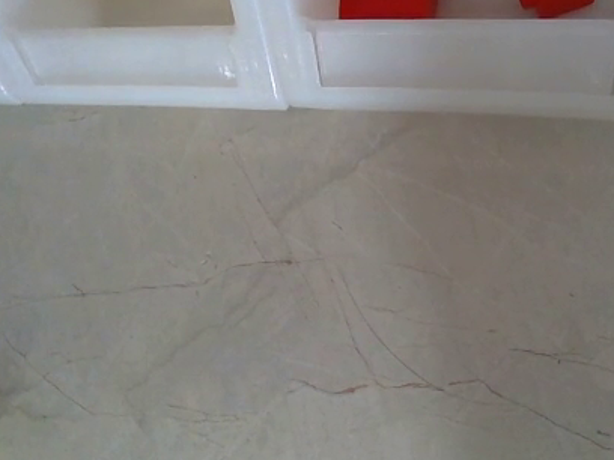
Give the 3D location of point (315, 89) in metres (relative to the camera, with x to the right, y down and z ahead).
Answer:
(0.003, -0.046, 0.198)

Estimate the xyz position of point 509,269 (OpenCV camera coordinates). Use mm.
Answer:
(70, 14, 197)

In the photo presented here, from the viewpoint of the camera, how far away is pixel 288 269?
228mm

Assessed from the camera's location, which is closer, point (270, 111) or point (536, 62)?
point (536, 62)

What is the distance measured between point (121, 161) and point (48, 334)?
3.21 inches

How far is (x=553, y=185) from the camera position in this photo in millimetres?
198

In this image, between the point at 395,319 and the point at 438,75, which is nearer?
the point at 438,75

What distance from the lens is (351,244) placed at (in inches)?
8.68

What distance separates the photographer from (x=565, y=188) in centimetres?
19.6

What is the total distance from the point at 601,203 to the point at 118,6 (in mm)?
222

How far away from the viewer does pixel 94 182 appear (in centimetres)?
27.0

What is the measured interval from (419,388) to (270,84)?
0.379 ft

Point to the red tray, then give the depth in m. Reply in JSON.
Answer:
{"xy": [464, 62], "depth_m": 0.175}

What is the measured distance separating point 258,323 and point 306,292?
2.3cm

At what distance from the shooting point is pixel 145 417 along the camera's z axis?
23.8 cm

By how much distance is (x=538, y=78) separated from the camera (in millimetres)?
169

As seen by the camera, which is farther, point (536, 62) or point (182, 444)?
point (182, 444)

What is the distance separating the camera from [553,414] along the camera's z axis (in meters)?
0.183
